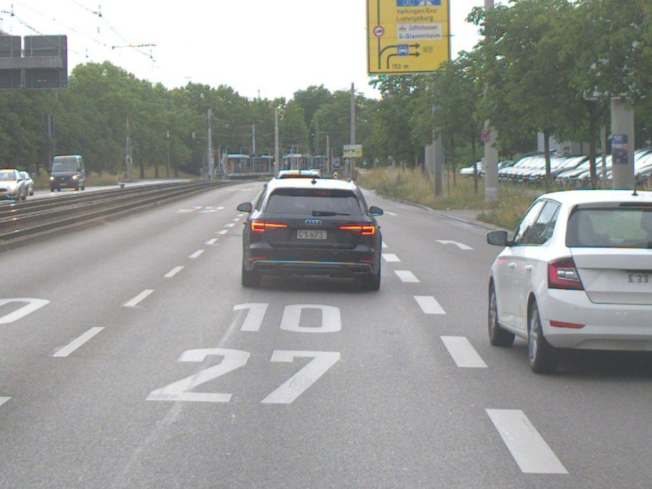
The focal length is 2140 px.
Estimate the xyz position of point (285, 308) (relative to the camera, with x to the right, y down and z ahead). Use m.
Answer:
(-0.45, 0.70, 23.65)

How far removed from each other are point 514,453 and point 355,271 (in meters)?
13.7

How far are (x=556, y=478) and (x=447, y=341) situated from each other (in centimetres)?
828

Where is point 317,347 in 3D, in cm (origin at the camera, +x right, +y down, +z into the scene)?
(-8, 91, 1905)

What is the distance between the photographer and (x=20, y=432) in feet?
42.0

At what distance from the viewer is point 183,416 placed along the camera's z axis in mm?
13900

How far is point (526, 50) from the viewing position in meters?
47.8

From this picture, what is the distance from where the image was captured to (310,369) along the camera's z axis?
17127 millimetres

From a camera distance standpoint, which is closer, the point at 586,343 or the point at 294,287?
the point at 586,343

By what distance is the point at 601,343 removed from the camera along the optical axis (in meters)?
15.9

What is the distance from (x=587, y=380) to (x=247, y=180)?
10.5 metres

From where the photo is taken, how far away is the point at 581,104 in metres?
47.0

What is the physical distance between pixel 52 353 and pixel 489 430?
218 inches

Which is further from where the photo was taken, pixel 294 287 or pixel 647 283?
pixel 294 287

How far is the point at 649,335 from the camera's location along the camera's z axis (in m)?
15.9

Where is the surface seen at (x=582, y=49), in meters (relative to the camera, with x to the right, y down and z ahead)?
(5.51, -4.17, 46.31)

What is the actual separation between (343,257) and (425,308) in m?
2.30

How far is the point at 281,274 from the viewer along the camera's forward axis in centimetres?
2672

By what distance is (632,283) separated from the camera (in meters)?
15.9

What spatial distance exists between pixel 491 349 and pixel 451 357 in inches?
32.6
